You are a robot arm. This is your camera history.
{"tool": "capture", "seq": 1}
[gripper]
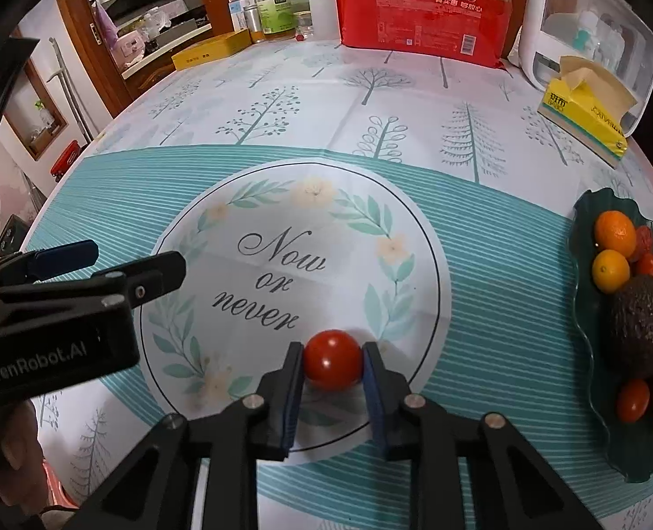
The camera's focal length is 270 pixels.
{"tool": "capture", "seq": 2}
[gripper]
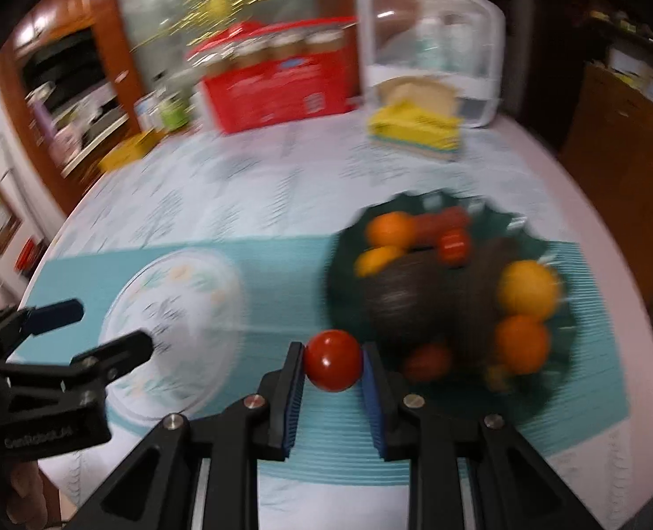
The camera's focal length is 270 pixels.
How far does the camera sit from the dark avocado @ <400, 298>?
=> 0.169 m
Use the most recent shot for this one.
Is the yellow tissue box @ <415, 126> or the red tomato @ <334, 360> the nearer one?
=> The red tomato
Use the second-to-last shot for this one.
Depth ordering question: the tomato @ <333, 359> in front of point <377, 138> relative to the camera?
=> Yes
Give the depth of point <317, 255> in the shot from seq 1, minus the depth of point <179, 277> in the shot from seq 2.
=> -0.118 m
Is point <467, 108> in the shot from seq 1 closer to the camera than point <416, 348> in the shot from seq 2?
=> No
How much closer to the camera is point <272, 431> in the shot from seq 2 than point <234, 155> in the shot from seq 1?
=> 0.150 m
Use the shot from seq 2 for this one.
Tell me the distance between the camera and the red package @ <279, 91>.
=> 0.441 m
